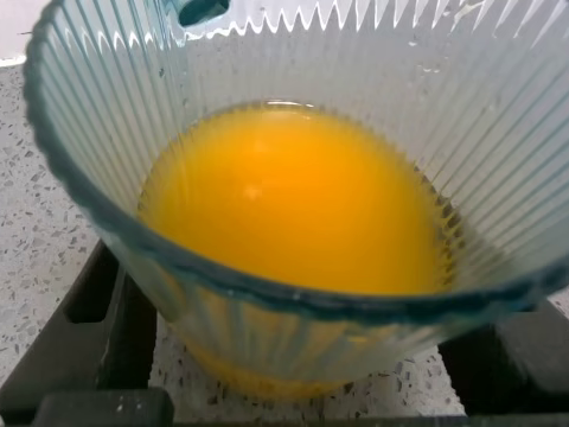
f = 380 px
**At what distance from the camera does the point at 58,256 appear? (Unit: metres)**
0.141 metres

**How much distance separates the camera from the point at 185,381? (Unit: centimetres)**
12.4 centimetres

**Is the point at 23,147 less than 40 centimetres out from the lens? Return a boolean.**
True

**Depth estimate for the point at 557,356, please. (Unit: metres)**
0.071 metres

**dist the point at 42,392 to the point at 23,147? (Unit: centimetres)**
14.8 centimetres

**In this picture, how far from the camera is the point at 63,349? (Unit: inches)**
2.6 inches

